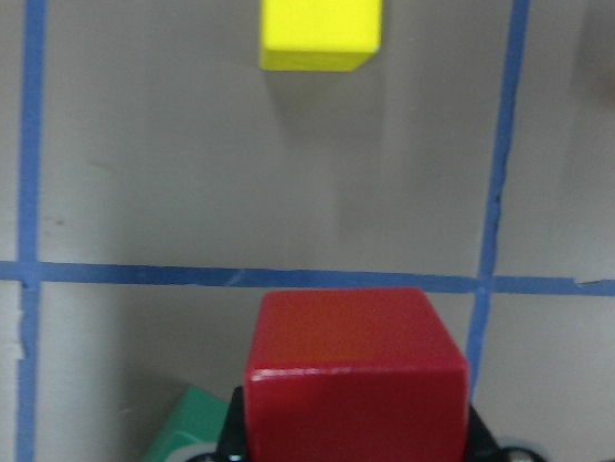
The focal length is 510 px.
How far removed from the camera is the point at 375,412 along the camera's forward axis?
0.370ft

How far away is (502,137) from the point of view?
27.1cm

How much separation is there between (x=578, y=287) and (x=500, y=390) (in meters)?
0.073

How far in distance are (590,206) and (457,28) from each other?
0.402 ft

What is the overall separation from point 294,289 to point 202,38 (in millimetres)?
133

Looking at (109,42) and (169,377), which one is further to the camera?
(169,377)

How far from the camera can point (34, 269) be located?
251 millimetres

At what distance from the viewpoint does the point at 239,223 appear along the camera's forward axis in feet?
0.854

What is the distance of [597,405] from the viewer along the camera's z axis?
0.993 feet

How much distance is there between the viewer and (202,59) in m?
0.245

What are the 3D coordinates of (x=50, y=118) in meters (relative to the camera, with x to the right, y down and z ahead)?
(-0.122, -0.053, 0.242)

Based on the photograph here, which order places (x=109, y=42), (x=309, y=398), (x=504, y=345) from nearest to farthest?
(x=309, y=398)
(x=109, y=42)
(x=504, y=345)

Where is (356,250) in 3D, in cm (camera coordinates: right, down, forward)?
(2.6, 1.0, 27.0)

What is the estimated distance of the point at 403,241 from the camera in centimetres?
27.2

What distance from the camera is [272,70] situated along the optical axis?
249 mm

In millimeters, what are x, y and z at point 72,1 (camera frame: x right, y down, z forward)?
(-109, -106, 235)

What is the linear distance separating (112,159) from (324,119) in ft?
0.348

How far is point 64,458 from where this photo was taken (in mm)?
266

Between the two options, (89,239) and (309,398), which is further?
(89,239)

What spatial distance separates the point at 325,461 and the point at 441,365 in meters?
0.034

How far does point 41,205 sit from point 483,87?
23.0cm

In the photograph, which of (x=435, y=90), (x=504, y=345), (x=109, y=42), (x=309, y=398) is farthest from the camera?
(x=504, y=345)

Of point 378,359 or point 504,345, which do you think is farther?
point 504,345
